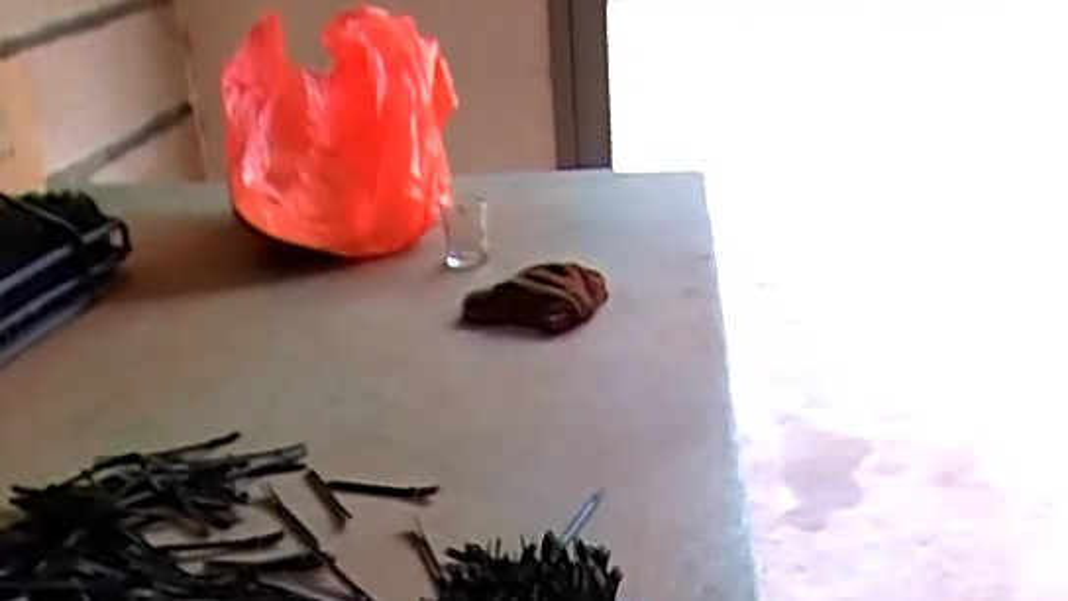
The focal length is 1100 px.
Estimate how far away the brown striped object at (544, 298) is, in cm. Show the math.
Edges: (463, 298), (608, 298)
Actual span ≈ 14.4 cm
Span in pixels = 608 − 463 = 145 px
Distance from the camera = focal length × actual span / span in pixels = 1100 × 14.4 / 145 = 109.2 cm
